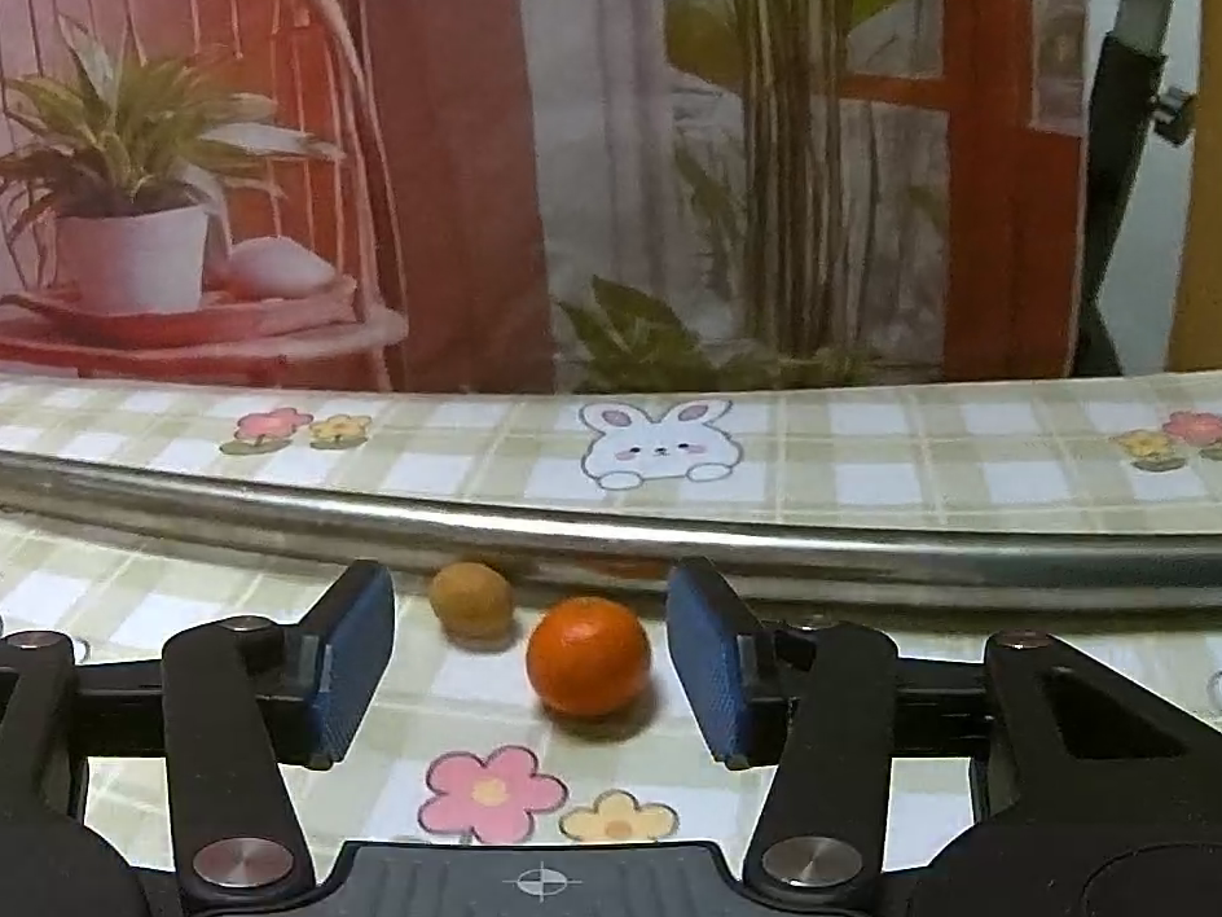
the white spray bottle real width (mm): Not in the image
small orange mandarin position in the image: column 589, row 656
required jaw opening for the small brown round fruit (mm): 32
